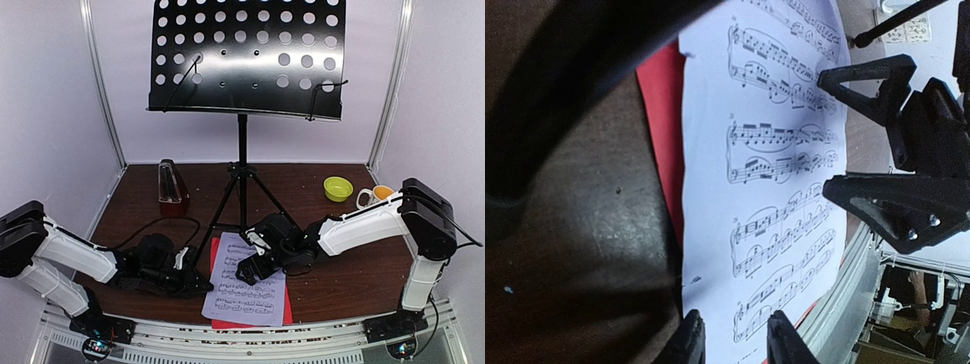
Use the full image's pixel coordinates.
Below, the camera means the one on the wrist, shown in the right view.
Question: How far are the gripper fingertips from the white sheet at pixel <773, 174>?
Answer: ~7.9 centimeters

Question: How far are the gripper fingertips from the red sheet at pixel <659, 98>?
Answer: ~8.9 centimeters

